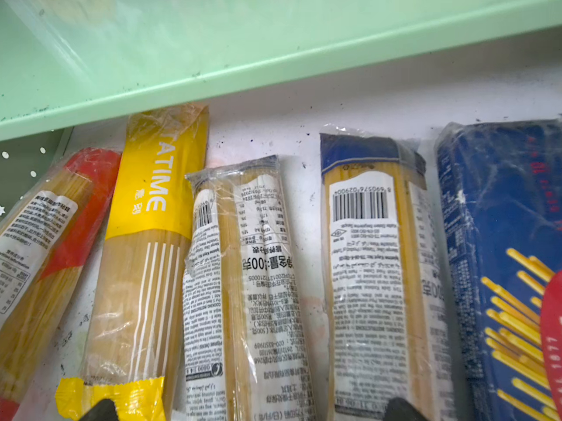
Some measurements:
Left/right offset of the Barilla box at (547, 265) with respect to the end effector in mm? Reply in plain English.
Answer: Roughly 140 mm to the right for the Barilla box at (547, 265).
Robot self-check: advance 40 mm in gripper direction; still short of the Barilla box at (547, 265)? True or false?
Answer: True.
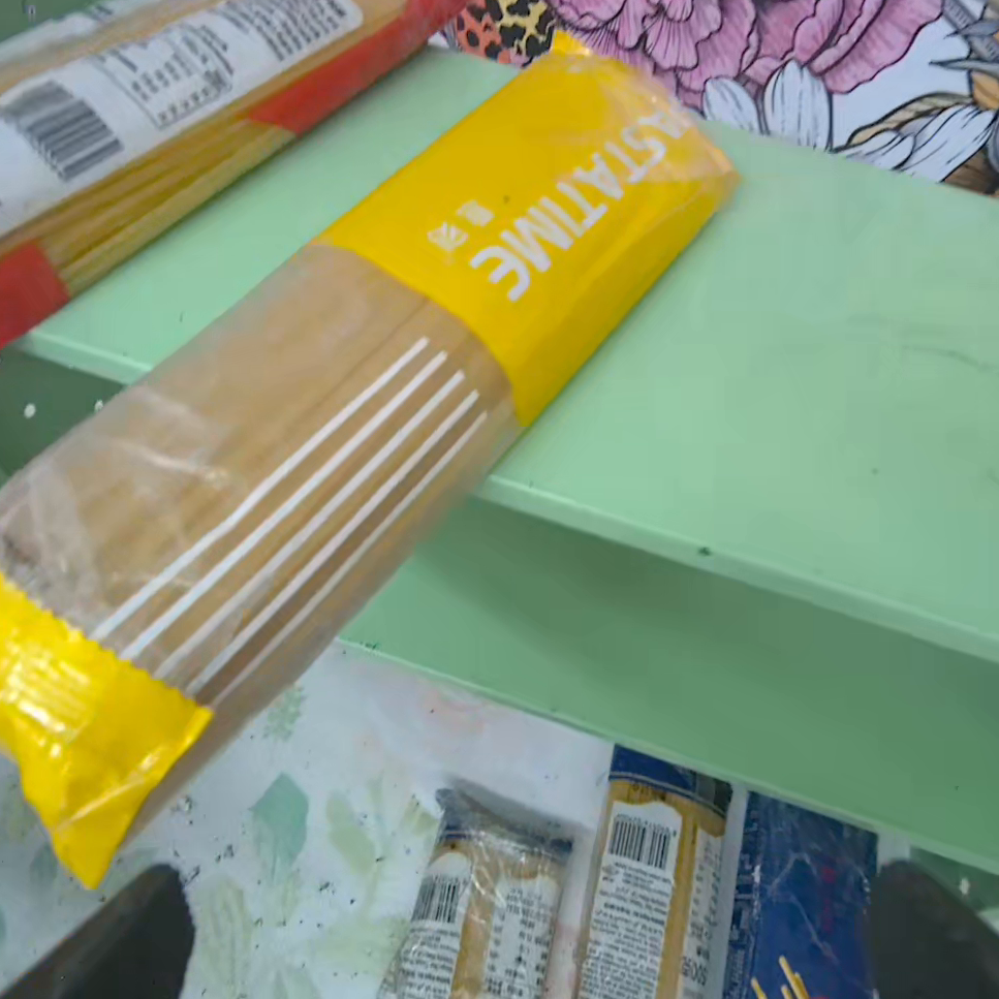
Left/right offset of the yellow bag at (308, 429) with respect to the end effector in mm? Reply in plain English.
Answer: Roughly 44 mm to the left for the yellow bag.
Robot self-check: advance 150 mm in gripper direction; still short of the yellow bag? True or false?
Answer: False.
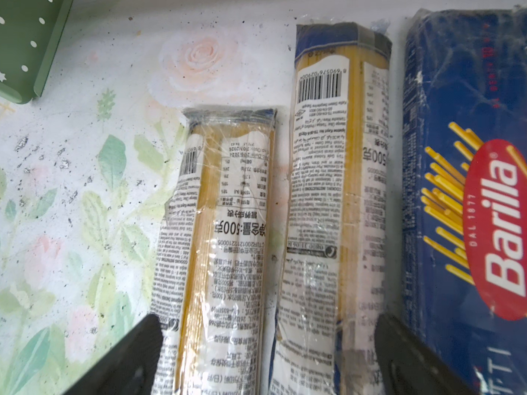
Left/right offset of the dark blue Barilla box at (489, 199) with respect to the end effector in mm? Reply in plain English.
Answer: Roughly 115 mm to the right for the dark blue Barilla box at (489, 199).
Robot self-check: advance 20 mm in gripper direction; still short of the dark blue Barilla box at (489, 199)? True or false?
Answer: True.
